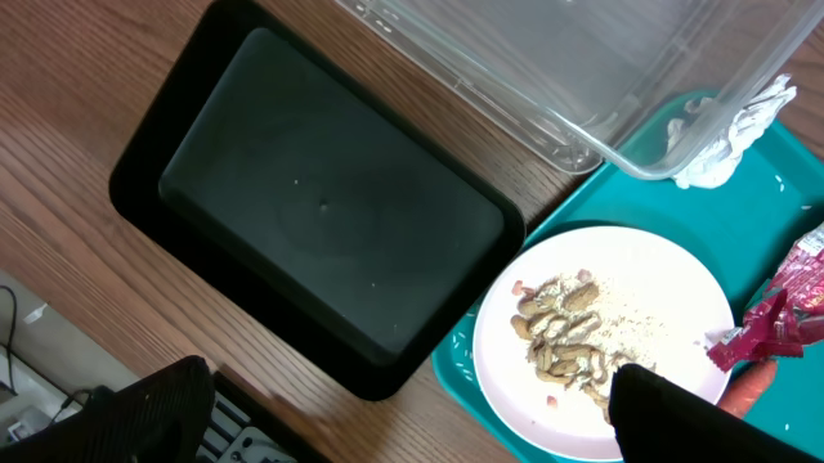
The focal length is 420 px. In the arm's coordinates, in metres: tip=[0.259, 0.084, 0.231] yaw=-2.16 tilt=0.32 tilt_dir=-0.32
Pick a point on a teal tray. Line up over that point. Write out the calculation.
Teal tray: pixel (737, 223)
Spot straight below the gripper: (438, 231)
Gap right in the picture ≈ 0.219 m
Gap up in the picture ≈ 0.011 m
Picture right, in the arm's axes = (cos(yaw), sin(yaw)) = (cos(-2.16), sin(-2.16)) = (-0.556, -0.831)
Picture up, in the arm's axes = (-sin(yaw), cos(yaw)) = (0.831, -0.556)
Move = gap right × picture right + gap up × picture up = 0.219 × (-0.556, -0.831) + 0.011 × (0.831, -0.556) = (-0.113, -0.188) m
New position = tip + move = (0.259, 0.084) + (-0.113, -0.188) = (0.146, -0.104) m
Distance to move = √((-0.113)² + (-0.188)²) = 0.219 m
Already lined up (within 0.02 m)? 0.219 ≥ 0.02, so no
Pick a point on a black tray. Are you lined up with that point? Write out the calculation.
Black tray: pixel (281, 181)
Spot straight below the gripper: (438, 231)
Gap right in the picture ≈ -0.127 m
Gap up in the picture ≈ 0.038 m
Picture right, in the arm's axes = (cos(yaw), sin(yaw)) = (cos(-2.16), sin(-2.16)) = (-0.556, -0.831)
Picture up, in the arm's axes = (-sin(yaw), cos(yaw)) = (0.831, -0.556)
Move = gap right × picture right + gap up × picture up = -0.127 × (-0.556, -0.831) + 0.038 × (0.831, -0.556) = (0.102, 0.084) m
New position = tip + move = (0.259, 0.084) + (0.102, 0.084) = (0.361, 0.168) m
Distance to move = √(0.102² + 0.084²) = 0.132 m
Lined up (within 0.02 m)? 0.132 ≥ 0.02, so no
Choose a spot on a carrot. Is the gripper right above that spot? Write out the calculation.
Carrot: pixel (751, 385)
Spot straight below the gripper: (438, 231)
Gap right in the picture ≈ 0.233 m
Gap up in the picture ≈ -0.108 m
Picture right, in the arm's axes = (cos(yaw), sin(yaw)) = (cos(-2.16), sin(-2.16)) = (-0.556, -0.831)
Picture up, in the arm's axes = (-sin(yaw), cos(yaw)) = (0.831, -0.556)
Move = gap right × picture right + gap up × picture up = 0.233 × (-0.556, -0.831) + (-0.108) × (0.831, -0.556) = (-0.219, -0.134) m
New position = tip + move = (0.259, 0.084) + (-0.219, -0.134) = (0.040, -0.050) m
Distance to move = √((-0.219)² + (-0.134)²) = 0.257 m
Lined up (within 0.02 m)? 0.257 ≥ 0.02, so no
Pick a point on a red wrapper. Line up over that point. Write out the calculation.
Red wrapper: pixel (782, 327)
Spot straight below the gripper: (438, 231)
Gap right in the picture ≈ 0.243 m
Gap up in the picture ≈ -0.059 m
Picture right, in the arm's axes = (cos(yaw), sin(yaw)) = (cos(-2.16), sin(-2.16)) = (-0.556, -0.831)
Picture up, in the arm's axes = (-sin(yaw), cos(yaw)) = (0.831, -0.556)
Move = gap right × picture right + gap up × picture up = 0.243 × (-0.556, -0.831) + (-0.059) × (0.831, -0.556) = (-0.184, -0.169) m
New position = tip + move = (0.259, 0.084) + (-0.184, -0.169) = (0.075, -0.085) m
Distance to move = √((-0.184)² + (-0.169)²) = 0.250 m
Already lined up (within 0.02 m)? 0.250 ≥ 0.02, so no
